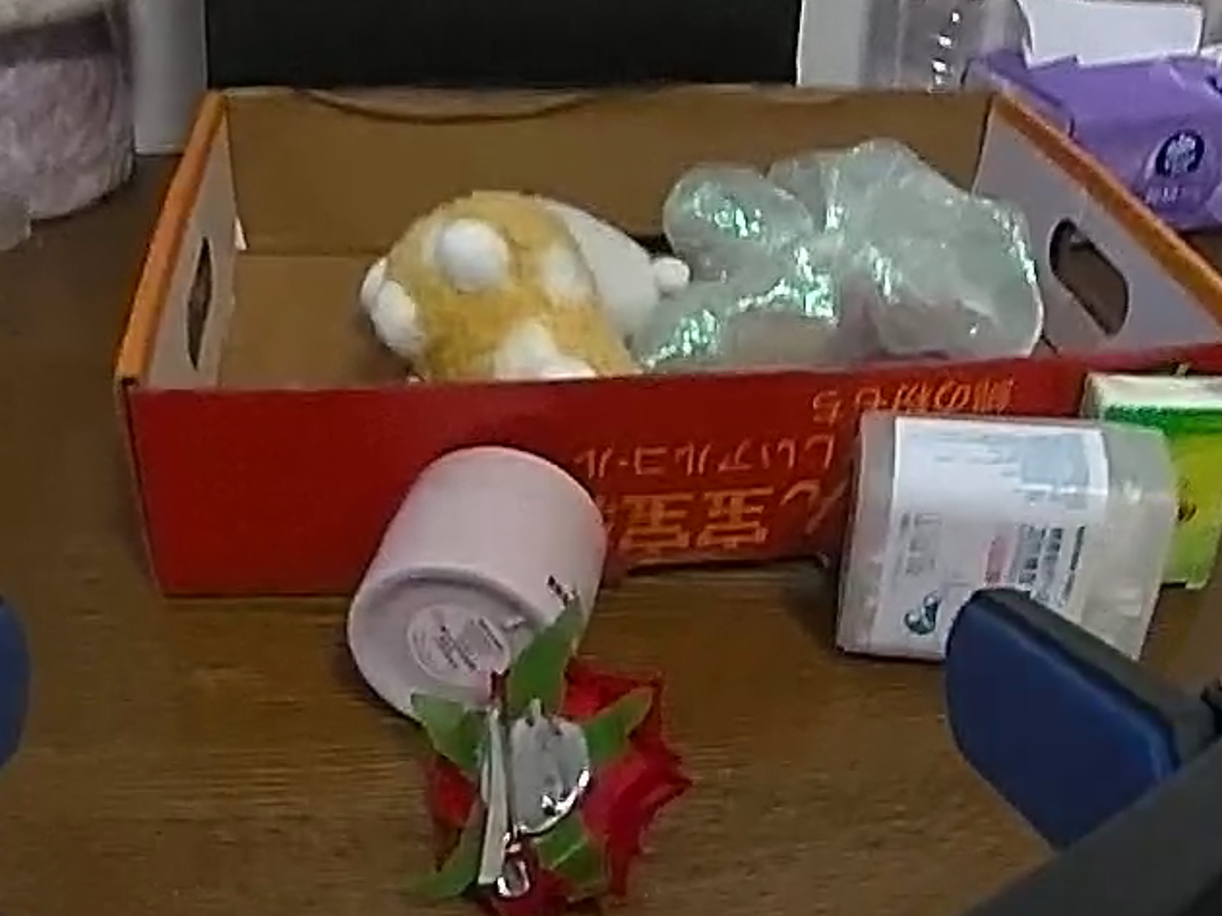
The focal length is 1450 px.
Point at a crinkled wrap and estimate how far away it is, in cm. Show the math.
Pixel: (835, 268)
Edge pixels: (691, 265), (1031, 245)
Apparent span = √((1031 − 691)² + (265 − 245)²) = 341 px
Actual span ≈ 11.5 cm
Distance from the camera = focal length × actual span / apparent span = 1450 × 11.5 / 341 = 48.9 cm
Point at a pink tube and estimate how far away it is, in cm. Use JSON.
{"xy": [477, 568], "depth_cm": 32.8}
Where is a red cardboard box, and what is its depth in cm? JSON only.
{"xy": [700, 481], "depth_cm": 39.0}
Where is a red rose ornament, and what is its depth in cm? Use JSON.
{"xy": [554, 791], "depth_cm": 29.0}
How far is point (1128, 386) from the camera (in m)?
0.377
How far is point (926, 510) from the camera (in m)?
0.346
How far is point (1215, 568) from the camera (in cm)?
40.5
